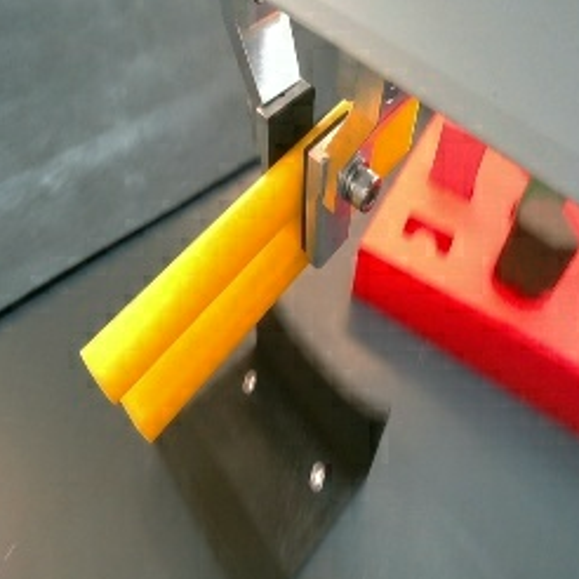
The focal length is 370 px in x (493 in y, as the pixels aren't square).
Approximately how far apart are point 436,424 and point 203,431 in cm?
18.0

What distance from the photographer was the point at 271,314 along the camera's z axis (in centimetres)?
26.7

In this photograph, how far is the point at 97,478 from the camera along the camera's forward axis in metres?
0.26

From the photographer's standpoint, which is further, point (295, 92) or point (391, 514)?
point (391, 514)

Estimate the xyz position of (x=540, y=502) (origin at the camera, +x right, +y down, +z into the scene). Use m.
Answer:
(0.178, 0.114, 0.258)

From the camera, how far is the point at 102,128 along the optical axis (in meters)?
0.38

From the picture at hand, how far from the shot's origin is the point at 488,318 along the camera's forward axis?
0.920 feet

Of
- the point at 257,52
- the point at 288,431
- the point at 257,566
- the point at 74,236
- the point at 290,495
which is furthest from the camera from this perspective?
the point at 74,236

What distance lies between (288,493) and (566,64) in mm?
239

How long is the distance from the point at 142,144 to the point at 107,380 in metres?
0.33

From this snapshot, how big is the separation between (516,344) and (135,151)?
382 millimetres

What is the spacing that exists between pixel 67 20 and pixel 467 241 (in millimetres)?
421

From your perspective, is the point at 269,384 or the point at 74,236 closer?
the point at 269,384

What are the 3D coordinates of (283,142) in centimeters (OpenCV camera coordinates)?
(-0.2, -4.5, 15.1)

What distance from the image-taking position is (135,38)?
399 mm

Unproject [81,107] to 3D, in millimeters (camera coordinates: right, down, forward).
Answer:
(-211, -139, 369)

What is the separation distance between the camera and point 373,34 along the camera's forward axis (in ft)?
0.24

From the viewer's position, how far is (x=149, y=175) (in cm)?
39.5

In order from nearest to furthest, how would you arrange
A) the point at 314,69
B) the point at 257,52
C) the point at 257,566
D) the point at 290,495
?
the point at 257,52, the point at 257,566, the point at 290,495, the point at 314,69

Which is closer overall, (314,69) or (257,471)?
(257,471)

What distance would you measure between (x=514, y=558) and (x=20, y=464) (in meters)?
0.35

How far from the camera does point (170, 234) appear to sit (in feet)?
1.29

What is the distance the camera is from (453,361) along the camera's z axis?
31.8cm
